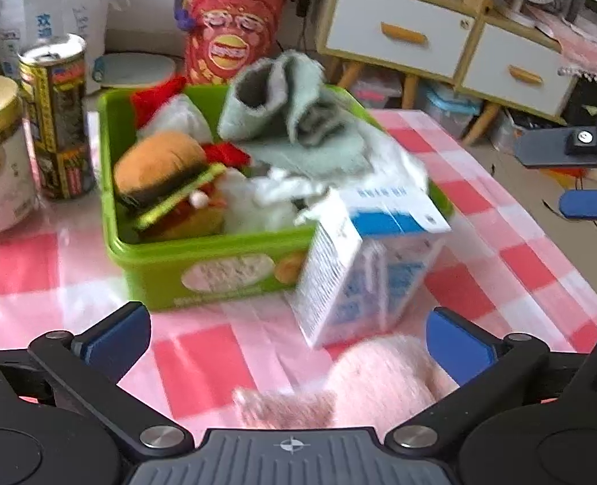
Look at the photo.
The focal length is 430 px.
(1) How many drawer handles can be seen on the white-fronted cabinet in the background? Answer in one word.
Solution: Two
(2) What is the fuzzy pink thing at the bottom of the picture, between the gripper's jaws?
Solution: a plush toy
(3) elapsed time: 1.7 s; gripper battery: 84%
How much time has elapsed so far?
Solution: 1.7 s
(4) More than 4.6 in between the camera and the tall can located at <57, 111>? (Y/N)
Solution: Y
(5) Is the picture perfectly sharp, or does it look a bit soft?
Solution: It looks a bit soft and blurry, though the scene is brightly lit.
